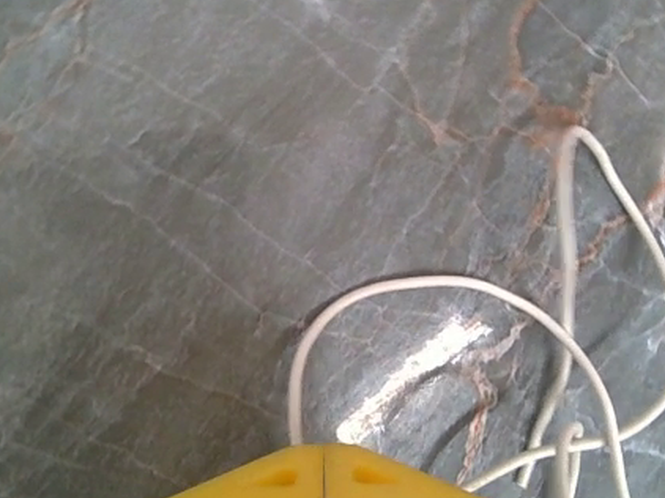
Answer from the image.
Operator: Give me the range from the camera to the spot at (x=421, y=454). (Unit: centimetres)
Robot: 11.2 cm
Operator: Tell me the distance between the camera and the spot at (x=399, y=268). (Unit: centimetres)
Robot: 10.8 cm
Operator: Please report the distance between the lens and the spot at (x=274, y=276). (Unit: centimetres)
Robot: 10.2 cm
